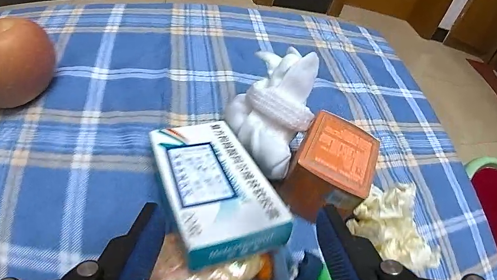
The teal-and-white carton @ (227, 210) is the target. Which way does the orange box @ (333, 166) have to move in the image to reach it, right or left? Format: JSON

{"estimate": "left"}

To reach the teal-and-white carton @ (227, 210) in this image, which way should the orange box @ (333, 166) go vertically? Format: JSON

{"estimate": "down"}

